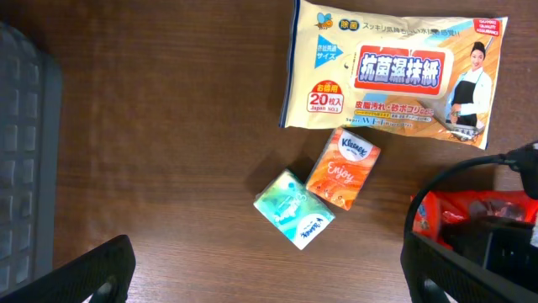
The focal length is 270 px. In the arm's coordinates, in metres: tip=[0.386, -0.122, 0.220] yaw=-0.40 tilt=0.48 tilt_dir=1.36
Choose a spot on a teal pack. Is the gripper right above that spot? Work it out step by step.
Teal pack: pixel (290, 206)
Spot straight below the gripper: (285, 185)
Offset right in the image ≈ 0.005 m
Offset up in the image ≈ -0.023 m
Image right, in the arm's axes = (cos(yaw), sin(yaw)) = (cos(-0.40), sin(-0.40)) = (0.921, -0.389)
Image up, in the arm's axes = (-sin(yaw), cos(yaw)) = (0.389, 0.921)
Move = offset right × image right + offset up × image up = 0.005 × (0.921, -0.389) + (-0.023) × (0.389, 0.921) = (-0.004, -0.023) m
New position = tip + move = (0.386, -0.122) + (-0.004, -0.023) = (0.382, -0.145) m
Distance to move = √((-0.004)² + (-0.023)²) = 0.023 m
Lined up (within 0.02 m)? 0.023 ≥ 0.02, so no
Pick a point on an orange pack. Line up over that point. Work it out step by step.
Orange pack: pixel (346, 161)
Spot straight below the gripper: (285, 185)
Offset right in the image ≈ 0.064 m
Offset up in the image ≈ 0.027 m
Image right, in the arm's axes = (cos(yaw), sin(yaw)) = (cos(-0.40), sin(-0.40)) = (0.921, -0.389)
Image up, in the arm's axes = (-sin(yaw), cos(yaw)) = (0.389, 0.921)
Move = offset right × image right + offset up × image up = 0.064 × (0.921, -0.389) + 0.027 × (0.389, 0.921) = (0.069, 0.000) m
New position = tip + move = (0.386, -0.122) + (0.069, 0.000) = (0.455, -0.122) m
Distance to move = √(0.069² + 0.000²) = 0.069 m
Lined up before the move (within 0.02 m)? 0.069 ≥ 0.02, so no
